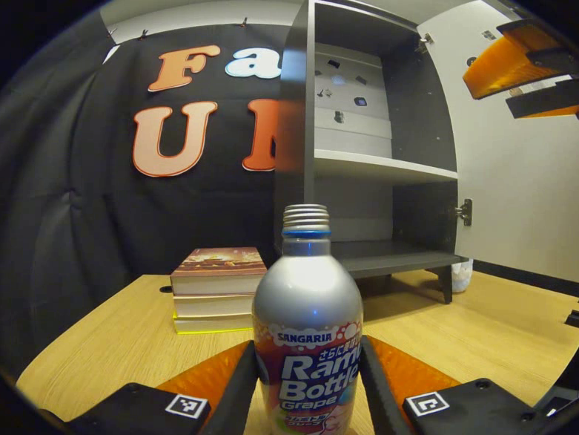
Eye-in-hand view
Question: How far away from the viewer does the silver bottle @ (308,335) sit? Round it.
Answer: 7 centimetres

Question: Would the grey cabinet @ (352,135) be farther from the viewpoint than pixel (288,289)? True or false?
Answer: true

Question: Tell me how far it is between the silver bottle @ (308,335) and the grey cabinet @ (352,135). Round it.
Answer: 31 centimetres

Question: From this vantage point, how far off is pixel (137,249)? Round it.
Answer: 36 centimetres

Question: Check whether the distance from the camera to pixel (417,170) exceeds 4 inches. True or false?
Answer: true

